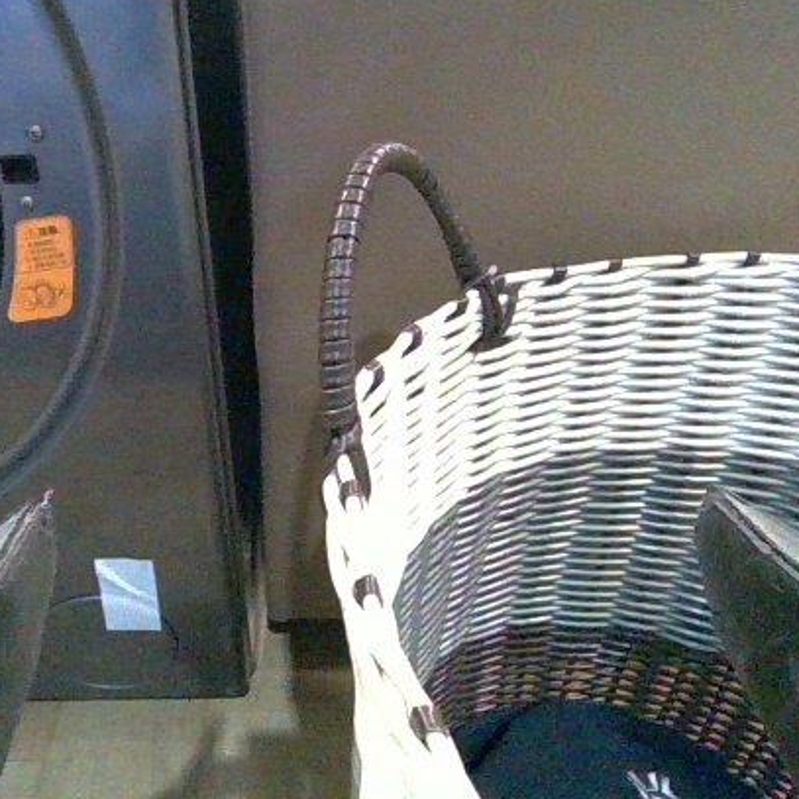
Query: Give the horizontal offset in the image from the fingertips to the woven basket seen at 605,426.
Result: About 0.168 m right, I think.
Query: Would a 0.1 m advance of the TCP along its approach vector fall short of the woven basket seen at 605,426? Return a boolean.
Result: true
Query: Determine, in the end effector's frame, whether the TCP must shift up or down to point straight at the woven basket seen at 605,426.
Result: Shift down.
